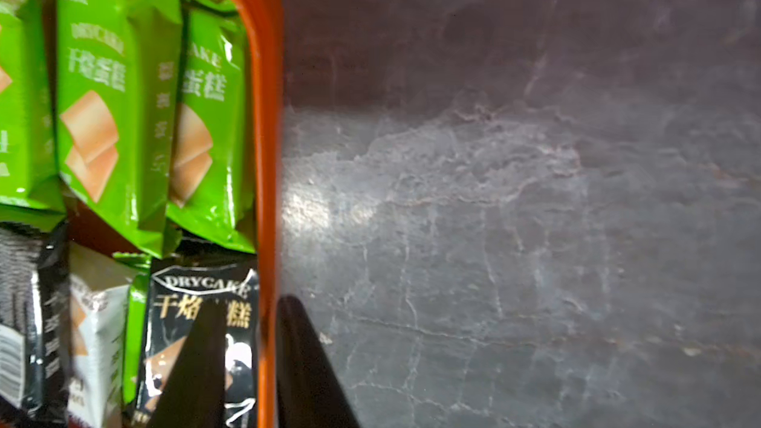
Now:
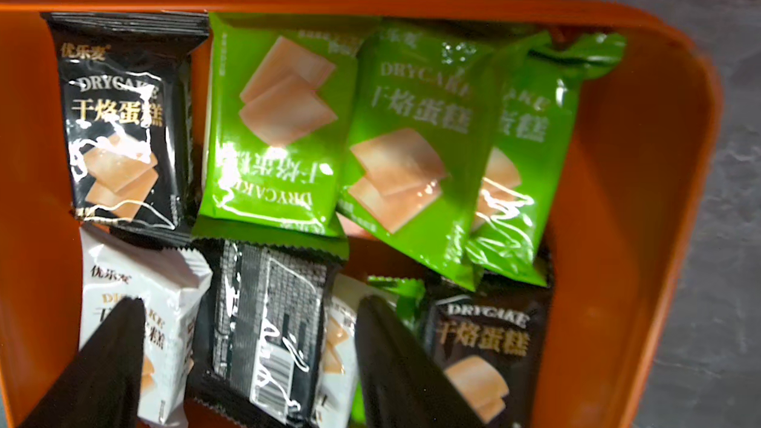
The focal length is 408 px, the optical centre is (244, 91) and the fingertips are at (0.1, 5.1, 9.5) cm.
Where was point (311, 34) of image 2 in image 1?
out of view
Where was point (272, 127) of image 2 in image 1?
out of view
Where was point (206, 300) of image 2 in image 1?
out of view
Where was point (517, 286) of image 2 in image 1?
[233, 254]
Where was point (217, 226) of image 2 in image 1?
out of view
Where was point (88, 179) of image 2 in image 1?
out of view
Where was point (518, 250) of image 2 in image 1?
[222, 216]
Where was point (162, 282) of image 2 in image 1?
out of view
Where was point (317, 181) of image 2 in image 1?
[8, 149]
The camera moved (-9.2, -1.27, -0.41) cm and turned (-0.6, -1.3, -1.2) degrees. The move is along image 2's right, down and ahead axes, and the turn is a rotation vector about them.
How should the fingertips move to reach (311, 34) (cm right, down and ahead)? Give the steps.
Same point in image 1: out of view, so can't triangulate
Estimated depth ~ 12.1 cm
Right of the camera = (x - centre x) * depth / focal length = (311 - 244) * 12.1 / 408 = 2.0 cm
Down from the camera = (y - centre y) * depth / focal length = (34 - 91) * 12.1 / 408 = -1.7 cm
Offset = (right, down, depth) - fingertips = (2.0, -1.7, 12.1) - (0.1, 5.1, 9.5) = (1.9, -6.8, 2.6) cm
Is that point where the fingertips would close? no
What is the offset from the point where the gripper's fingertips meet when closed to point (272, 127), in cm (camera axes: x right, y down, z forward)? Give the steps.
Same point in image 1: out of view, so can't triangulate
Estimated depth ~ 13.1 cm
Right of the camera = (x - centre x) * depth / focal length = (272 - 244) * 13.1 / 408 = 0.9 cm
Down from the camera = (y - centre y) * depth / focal length = (127 - 91) * 13.1 / 408 = 1.2 cm
Offset = (right, down, depth) - fingertips = (0.9, 1.2, 13.1) - (0.1, 5.1, 9.5) = (0.8, -3.9, 3.6) cm
Is that point where the fingertips would close? no
